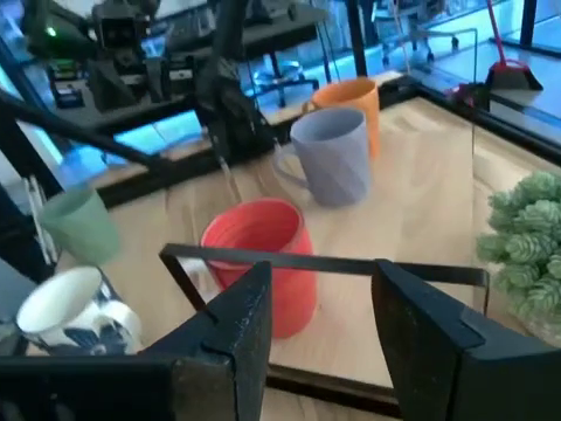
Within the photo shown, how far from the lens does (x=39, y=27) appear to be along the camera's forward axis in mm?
479

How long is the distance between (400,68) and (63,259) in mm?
3072

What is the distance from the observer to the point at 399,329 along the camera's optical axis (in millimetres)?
84

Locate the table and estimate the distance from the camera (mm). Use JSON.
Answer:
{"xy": [165, 222], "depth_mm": 634}

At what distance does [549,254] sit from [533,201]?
0.055 m

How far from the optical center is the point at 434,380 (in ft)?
0.226

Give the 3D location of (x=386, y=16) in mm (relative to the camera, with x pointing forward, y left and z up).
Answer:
(3171, -897, 1638)

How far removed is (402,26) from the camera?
10.025 feet

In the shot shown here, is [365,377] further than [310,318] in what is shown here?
No

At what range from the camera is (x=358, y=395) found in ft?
1.007

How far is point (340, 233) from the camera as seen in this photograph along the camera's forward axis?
0.431 metres

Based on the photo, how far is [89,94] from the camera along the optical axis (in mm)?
486

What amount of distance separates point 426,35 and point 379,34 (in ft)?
1.290

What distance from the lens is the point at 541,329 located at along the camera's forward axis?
29.4 centimetres

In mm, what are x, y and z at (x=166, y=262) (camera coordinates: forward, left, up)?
(263, 78, -36)

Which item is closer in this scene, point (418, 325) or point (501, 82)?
point (418, 325)

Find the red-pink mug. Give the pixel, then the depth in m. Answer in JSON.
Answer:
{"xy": [293, 298], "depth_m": 0.297}

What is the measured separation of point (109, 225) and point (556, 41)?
3423 mm
